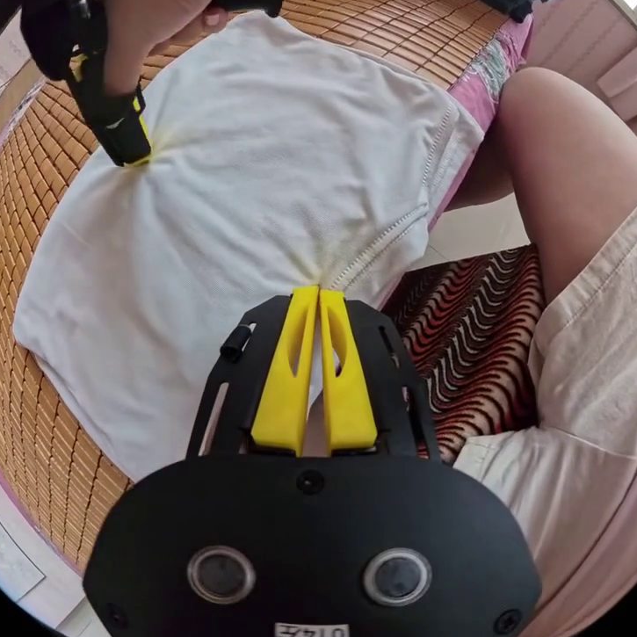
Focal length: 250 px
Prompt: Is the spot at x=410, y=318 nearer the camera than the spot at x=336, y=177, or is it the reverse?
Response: The spot at x=336, y=177, by the look of it.

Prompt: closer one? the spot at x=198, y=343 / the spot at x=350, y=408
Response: Pretty sure it's the spot at x=350, y=408.

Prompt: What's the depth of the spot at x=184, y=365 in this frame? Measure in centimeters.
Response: Roughly 18.1 cm from the viewpoint.

